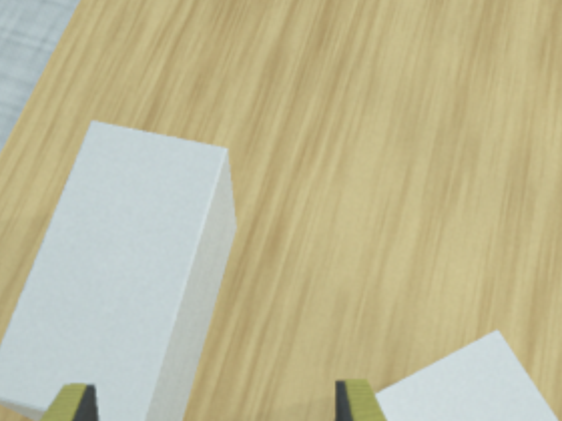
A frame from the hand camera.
(1) Report the depth value at pixel (502, 257). Don't use digits.
Solution: twenty-eight centimetres
(2) Is the box at (123, 285) farther from the camera than pixel (277, 131)? Return a boolean.
Solution: false
(3) Depth estimate for pixel (111, 87), please. Don't use digits.
Solution: thirty-one centimetres
